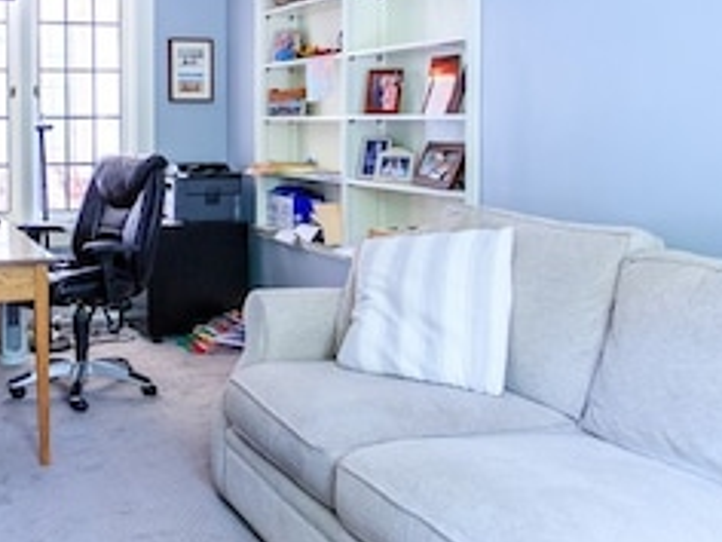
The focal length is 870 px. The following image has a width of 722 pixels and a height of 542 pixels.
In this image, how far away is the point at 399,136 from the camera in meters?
4.03

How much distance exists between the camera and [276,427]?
7.54ft

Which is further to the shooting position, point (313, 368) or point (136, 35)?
point (136, 35)

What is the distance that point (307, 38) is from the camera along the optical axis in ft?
15.6

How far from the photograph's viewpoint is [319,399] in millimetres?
2309

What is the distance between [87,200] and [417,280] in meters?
2.07

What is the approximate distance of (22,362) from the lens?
158 inches

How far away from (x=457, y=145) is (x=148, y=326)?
81.7 inches

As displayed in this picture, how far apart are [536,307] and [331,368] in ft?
1.92

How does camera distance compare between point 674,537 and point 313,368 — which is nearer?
point 674,537

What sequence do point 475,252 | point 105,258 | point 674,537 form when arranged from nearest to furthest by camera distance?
point 674,537 < point 475,252 < point 105,258

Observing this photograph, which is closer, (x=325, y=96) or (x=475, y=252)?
(x=475, y=252)

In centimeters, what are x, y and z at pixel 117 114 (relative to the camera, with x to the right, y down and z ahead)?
(-148, -95, 506)

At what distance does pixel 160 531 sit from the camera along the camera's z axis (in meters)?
2.52

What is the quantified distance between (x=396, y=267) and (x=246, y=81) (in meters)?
2.77

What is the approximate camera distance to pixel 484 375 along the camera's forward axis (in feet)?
8.02

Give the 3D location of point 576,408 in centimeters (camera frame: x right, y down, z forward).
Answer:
(49, 32, 231)

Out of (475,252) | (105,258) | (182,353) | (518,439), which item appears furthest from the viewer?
(182,353)

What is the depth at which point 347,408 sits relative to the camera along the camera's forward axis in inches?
88.3

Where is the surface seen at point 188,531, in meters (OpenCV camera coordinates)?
(-0.51, 0.74, 2.54)

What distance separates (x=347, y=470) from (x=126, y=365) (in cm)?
211

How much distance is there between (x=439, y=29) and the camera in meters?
3.77

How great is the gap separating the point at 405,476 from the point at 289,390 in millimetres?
615
